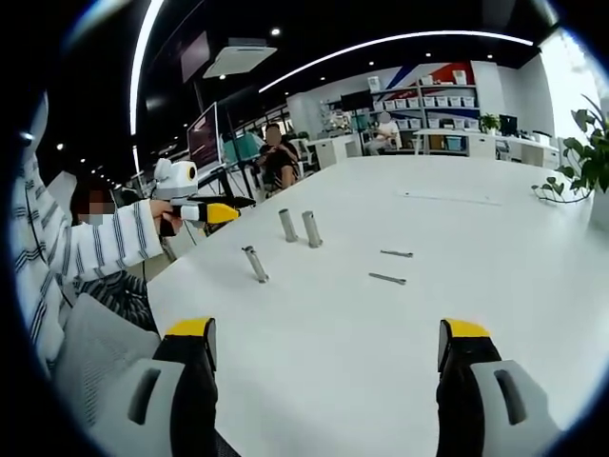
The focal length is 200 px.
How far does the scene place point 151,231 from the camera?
0.248m

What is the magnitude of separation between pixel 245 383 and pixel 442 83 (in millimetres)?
5424

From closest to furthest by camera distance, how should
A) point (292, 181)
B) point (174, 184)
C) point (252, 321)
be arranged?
point (252, 321) < point (174, 184) < point (292, 181)

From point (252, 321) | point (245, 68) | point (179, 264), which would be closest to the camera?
point (252, 321)

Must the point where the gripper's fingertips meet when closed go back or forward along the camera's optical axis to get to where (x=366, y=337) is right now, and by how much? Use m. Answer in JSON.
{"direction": "forward", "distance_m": 0.061}

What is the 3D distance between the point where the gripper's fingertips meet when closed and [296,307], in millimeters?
131

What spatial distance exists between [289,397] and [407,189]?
21.04 inches

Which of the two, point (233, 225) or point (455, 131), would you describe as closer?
point (233, 225)

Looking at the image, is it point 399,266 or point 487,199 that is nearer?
point 399,266

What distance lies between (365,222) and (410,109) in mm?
5154

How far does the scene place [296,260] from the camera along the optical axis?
34.2cm

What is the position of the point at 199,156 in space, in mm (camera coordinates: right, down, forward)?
(-504, -329, 711)

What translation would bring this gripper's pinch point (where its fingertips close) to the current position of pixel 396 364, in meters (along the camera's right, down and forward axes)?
(0.069, 0.060, 0.024)

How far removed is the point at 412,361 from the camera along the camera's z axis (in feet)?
0.479

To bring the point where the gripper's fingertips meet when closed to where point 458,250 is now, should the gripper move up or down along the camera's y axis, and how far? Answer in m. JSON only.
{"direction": "up", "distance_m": 0.036}

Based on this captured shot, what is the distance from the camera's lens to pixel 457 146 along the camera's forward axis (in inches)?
133.06

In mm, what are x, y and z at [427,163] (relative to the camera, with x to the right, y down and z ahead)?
(472, -302, 737)

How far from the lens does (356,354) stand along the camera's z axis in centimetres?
17.1

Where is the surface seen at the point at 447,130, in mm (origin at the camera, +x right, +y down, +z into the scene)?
(2142, -1693, 2501)

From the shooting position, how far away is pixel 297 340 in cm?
20.2

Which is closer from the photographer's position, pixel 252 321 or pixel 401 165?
pixel 252 321

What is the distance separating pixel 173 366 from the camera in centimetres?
7.2

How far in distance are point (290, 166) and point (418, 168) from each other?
72.61 inches

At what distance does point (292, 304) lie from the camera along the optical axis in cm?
25.5

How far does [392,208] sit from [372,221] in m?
0.075

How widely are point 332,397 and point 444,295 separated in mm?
168

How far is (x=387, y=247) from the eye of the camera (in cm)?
31.3
